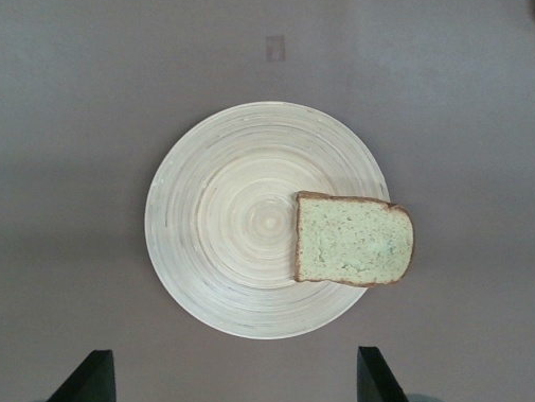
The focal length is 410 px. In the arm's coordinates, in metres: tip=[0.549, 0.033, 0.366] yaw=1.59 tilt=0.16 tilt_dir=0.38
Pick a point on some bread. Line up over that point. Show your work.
Bread: pixel (356, 241)
Going straight down, the gripper lands at: (239, 184)
Error right in the image ≈ 0.140 m
Error up in the image ≈ -0.067 m
Image right, in the arm's axes = (cos(yaw), sin(yaw)) = (cos(1.59), sin(1.59)) = (-0.019, 1.000)
Image up, in the arm's axes = (-sin(yaw), cos(yaw)) = (-1.000, -0.019)
Move = error right · image right + error up · image up = 0.140 · (-0.019, 1.000) + (-0.067) · (-1.000, -0.019) = (0.064, 0.141) m
Target = tip + move = (0.549, 0.033) + (0.064, 0.141) = (0.613, 0.174) m
Distance to move = √(0.064² + 0.141²) = 0.155 m
Already lined up (within 0.02 m)? 0.155 ≥ 0.02, so no
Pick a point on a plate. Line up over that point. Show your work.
Plate: pixel (226, 185)
Going straight down, the gripper lands at: (239, 184)
Error right in the image ≈ -0.016 m
Error up in the image ≈ 0.000 m
Image right, in the arm's axes = (cos(yaw), sin(yaw)) = (cos(1.59), sin(1.59)) = (-0.019, 1.000)
Image up, in the arm's axes = (-sin(yaw), cos(yaw)) = (-1.000, -0.019)
Move = error right · image right + error up · image up = -0.016 · (-0.019, 1.000) + 0.000 · (-1.000, -0.019) = (0.000, -0.016) m
Target = tip + move = (0.549, 0.033) + (0.000, -0.016) = (0.549, 0.017) m
Distance to move = √(0.000² + (-0.016)²) = 0.016 m
Already lined up (within 0.02 m)? 0.016 < 0.02, so yes
